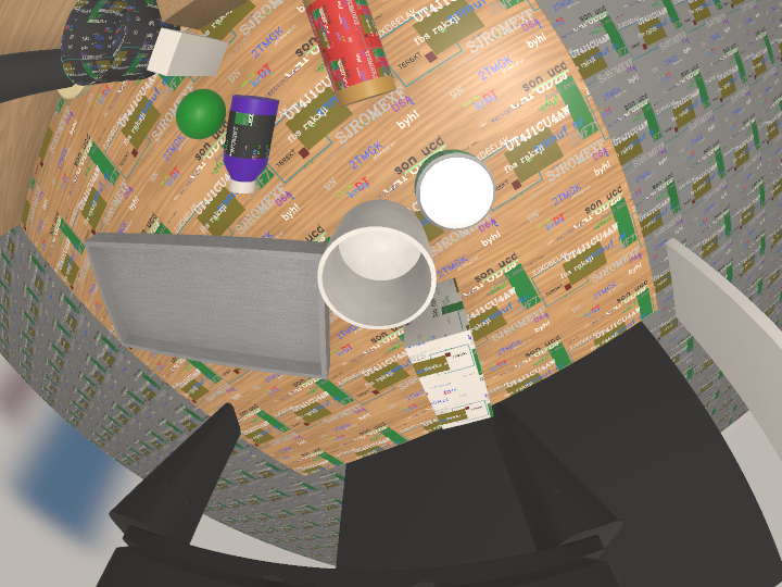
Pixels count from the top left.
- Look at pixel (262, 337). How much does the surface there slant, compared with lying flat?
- ~0°
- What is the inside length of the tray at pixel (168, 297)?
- ~37.4 cm
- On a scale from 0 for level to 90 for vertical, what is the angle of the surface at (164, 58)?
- ~1°
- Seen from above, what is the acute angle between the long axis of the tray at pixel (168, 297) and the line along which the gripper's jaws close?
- ~6°
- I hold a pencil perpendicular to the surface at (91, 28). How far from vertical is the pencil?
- ~90°
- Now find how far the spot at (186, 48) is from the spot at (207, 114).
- ~7.6 cm
